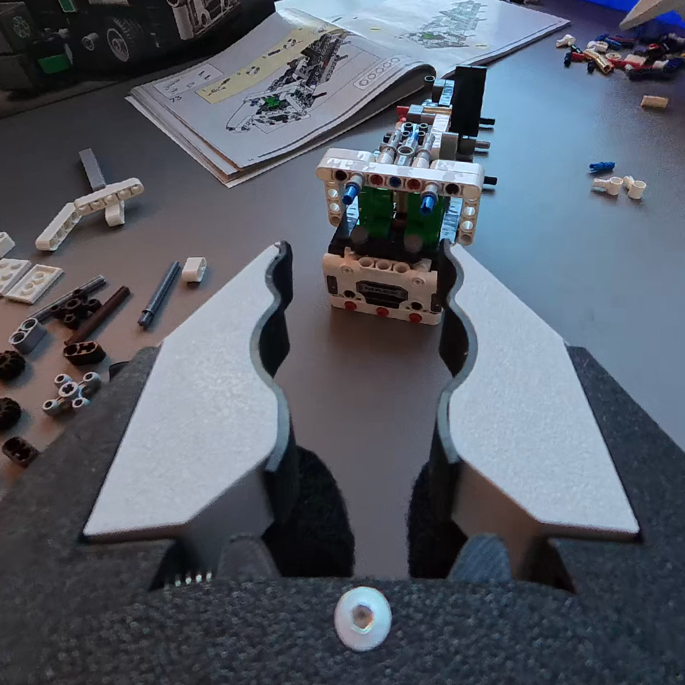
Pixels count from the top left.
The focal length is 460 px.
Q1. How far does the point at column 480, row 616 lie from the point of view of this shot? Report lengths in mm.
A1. 52 millimetres

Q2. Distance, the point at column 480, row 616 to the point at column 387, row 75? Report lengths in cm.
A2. 36.1 centimetres

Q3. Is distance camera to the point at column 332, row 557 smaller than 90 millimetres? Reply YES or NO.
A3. NO

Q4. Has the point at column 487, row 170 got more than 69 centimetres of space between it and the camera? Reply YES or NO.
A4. NO

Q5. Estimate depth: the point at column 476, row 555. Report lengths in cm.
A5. 6.1 centimetres

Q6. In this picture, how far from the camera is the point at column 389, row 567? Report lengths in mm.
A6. 164 millimetres

